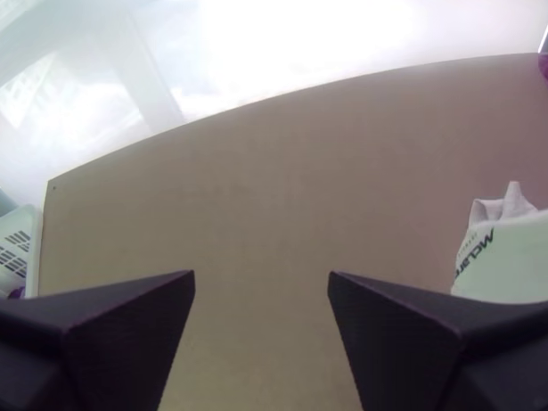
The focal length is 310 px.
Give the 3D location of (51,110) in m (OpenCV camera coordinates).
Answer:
(-0.538, -0.231, 0.576)

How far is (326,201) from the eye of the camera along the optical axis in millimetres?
368

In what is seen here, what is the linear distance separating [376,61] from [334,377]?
72.2 centimetres

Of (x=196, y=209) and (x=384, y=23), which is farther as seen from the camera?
(x=384, y=23)

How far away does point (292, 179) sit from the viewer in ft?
1.277

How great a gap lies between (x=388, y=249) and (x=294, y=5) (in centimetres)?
52.6

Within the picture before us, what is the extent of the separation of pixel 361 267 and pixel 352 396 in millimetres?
141

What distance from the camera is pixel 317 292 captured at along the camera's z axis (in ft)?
1.044

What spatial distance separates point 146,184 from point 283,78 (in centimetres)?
44.5

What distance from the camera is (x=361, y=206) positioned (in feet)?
1.178

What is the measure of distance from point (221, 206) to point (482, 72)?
21.03 inches

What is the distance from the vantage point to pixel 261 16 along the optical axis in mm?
559

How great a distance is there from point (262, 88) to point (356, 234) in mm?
499

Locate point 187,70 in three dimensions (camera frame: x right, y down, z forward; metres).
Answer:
(-0.192, -0.303, 0.625)

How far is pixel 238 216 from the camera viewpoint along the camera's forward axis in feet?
1.232

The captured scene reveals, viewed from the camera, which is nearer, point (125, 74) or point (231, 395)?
point (231, 395)

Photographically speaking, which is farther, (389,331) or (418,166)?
(418,166)

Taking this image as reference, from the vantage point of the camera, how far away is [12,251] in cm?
50.7

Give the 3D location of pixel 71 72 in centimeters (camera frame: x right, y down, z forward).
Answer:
(-44.6, -29.5, 52.8)

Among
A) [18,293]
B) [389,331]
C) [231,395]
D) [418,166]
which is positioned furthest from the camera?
[18,293]

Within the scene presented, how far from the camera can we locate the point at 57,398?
0.113 ft

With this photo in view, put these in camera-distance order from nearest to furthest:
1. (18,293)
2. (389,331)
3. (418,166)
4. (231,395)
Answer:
(389,331) → (231,395) → (418,166) → (18,293)

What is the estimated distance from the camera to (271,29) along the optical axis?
1.936ft
